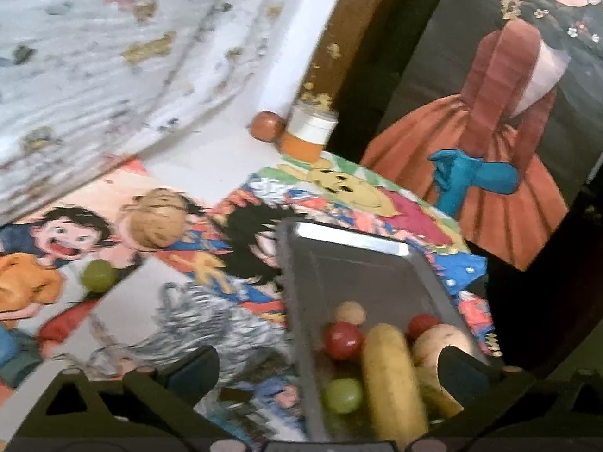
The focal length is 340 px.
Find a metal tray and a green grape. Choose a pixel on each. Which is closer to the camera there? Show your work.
Metal tray: at (331, 265), depth ≈ 37.3 cm
Green grape: at (344, 394), depth ≈ 22.0 cm
Depths: 22.0 < 37.3
Closer to the camera: green grape
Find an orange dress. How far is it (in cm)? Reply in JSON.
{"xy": [514, 226], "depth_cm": 87.0}
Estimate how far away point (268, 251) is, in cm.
35.0
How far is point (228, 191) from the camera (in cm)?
42.2
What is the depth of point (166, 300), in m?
0.238
